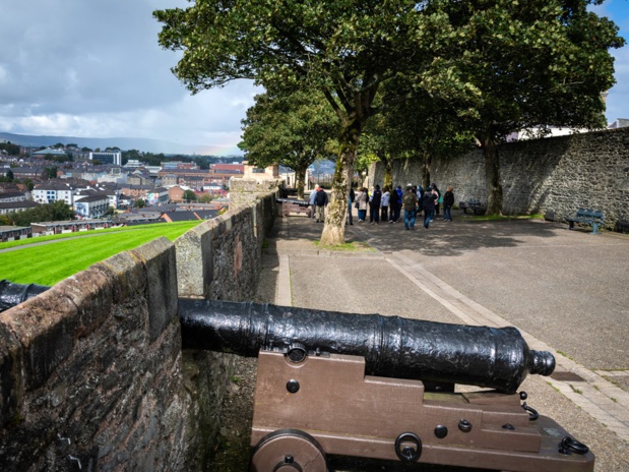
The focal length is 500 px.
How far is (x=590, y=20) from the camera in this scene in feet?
57.4

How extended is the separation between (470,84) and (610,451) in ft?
27.1

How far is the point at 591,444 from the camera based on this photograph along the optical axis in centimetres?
402

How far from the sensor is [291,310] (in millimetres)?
3132

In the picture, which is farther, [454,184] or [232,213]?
[454,184]

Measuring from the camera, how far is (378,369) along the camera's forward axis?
309 centimetres

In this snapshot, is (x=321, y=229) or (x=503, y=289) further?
(x=321, y=229)

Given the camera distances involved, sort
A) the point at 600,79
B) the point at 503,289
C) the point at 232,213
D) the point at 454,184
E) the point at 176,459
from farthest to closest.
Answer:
the point at 454,184, the point at 600,79, the point at 503,289, the point at 232,213, the point at 176,459

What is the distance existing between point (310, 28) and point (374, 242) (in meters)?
6.44

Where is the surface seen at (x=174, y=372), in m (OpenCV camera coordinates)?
(-0.85, 0.83, 3.00)

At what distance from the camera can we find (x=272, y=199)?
60.0ft

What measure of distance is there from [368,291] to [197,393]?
5.61 m

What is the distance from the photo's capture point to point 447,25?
10562 mm

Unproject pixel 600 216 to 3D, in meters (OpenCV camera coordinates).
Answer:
(9.21, -0.64, 16.50)

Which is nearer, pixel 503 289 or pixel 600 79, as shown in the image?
pixel 503 289

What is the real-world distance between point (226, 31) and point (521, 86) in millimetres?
9623

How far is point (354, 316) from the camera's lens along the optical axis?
3.18 metres

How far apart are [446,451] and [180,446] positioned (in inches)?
63.0

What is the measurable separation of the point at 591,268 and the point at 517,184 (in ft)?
42.7

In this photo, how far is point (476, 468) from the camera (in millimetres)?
3364

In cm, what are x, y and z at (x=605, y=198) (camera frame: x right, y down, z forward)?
(984, -126, 1734)

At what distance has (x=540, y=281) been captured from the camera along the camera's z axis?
9.76 m

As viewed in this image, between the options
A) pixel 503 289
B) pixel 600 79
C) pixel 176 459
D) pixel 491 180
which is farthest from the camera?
pixel 491 180
